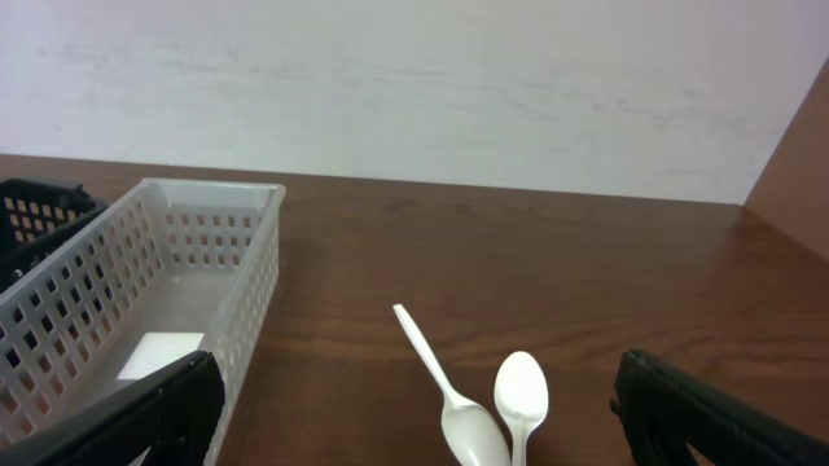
Q: Which direction, right or left, would you tug the black basket at (47, 206) to get it nearer the middle of the image?
A: right
Q: Suppose two copies of the black basket at (47, 206) slid sideways at the same speed in opposite directions. Which way, right or left, is the one that exits the photo first going?
A: left
